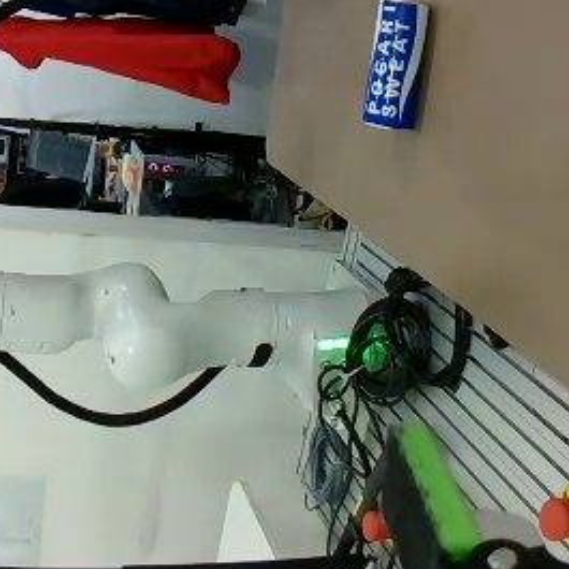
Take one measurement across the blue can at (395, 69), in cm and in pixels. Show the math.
True size ≈ 13.0 cm
Edges: (387, 128), (405, 0)
Apparent size = √((405 − 387)² + (128 − 0)²) = 129 px
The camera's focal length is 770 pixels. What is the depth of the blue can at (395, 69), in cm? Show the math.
Depth = focal length × true size ÷ apparent size = 770 × 13.0 ÷ 129 = 77.6 cm
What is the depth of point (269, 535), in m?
1.175
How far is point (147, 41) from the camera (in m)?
2.182
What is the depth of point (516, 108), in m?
0.605
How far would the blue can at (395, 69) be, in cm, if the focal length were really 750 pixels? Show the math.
Depth = focal length × true size ÷ apparent size = 750 × 13.0 ÷ 129 = 75.6 cm
